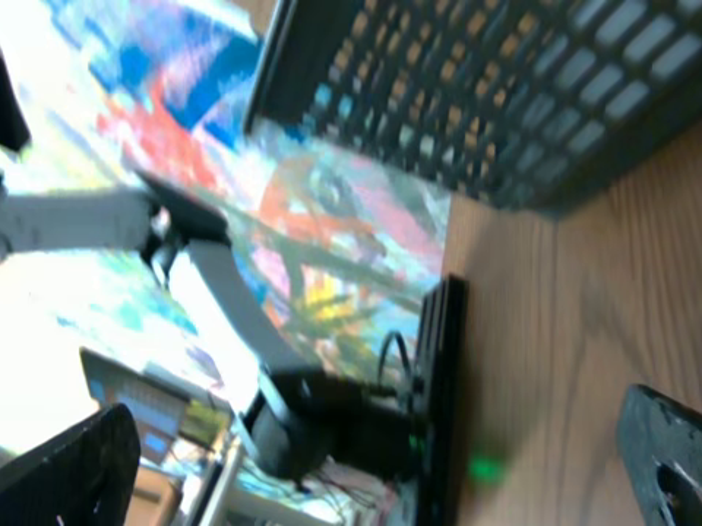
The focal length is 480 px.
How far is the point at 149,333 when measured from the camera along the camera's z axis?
170.4 cm

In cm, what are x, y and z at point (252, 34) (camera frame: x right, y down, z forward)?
(-16.3, -37.9, 78.6)

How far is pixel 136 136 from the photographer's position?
101.2 centimetres

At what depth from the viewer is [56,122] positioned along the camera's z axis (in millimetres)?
1035

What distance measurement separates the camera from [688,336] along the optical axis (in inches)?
9.85

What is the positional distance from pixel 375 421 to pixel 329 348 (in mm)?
1088

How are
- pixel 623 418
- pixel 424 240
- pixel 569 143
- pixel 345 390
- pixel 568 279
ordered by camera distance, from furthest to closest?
1. pixel 424 240
2. pixel 345 390
3. pixel 568 279
4. pixel 569 143
5. pixel 623 418

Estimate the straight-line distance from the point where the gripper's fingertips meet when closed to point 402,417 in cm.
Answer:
34.8

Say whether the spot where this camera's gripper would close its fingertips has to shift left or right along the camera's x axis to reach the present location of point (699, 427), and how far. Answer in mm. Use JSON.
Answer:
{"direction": "right", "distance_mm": 52}

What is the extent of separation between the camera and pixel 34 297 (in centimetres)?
168.9

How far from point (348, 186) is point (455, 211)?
1.145ft

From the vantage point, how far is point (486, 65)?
0.301 metres

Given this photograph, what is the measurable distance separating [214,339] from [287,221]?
674 millimetres

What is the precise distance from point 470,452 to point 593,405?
131 mm

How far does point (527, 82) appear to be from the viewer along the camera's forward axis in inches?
12.04

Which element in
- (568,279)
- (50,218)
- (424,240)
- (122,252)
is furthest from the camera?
(424,240)

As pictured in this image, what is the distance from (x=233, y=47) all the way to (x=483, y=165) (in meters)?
0.606

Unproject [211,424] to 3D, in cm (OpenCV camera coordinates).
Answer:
(-53.4, 62.1, 183.9)

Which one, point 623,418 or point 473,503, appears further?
point 473,503

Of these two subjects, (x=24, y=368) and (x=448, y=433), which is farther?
(x=24, y=368)

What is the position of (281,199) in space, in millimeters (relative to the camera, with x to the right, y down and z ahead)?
(-152, -141, 1057)

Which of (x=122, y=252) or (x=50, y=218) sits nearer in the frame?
(x=50, y=218)

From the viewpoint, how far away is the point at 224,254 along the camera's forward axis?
0.529 m

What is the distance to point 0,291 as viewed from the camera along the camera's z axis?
172.3cm

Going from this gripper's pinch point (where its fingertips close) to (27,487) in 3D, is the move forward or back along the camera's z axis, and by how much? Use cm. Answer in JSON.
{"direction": "back", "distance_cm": 2.7}

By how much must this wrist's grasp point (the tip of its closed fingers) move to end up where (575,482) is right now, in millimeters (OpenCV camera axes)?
(131, 97, 183)

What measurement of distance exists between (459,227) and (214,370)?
1415mm
